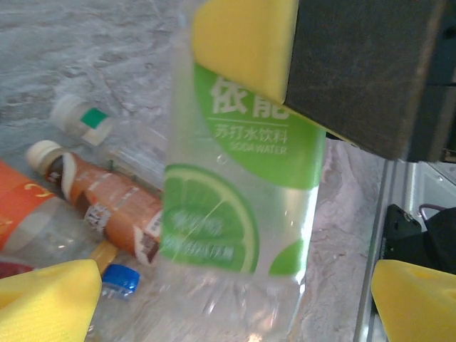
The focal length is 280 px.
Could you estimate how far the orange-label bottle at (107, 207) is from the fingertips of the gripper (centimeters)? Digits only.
19.0

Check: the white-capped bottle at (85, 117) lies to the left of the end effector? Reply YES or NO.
YES.

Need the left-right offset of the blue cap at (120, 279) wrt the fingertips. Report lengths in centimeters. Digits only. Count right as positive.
-9.5

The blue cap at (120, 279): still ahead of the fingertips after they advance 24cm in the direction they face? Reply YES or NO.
NO.

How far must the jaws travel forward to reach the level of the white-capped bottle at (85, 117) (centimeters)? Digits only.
21.2

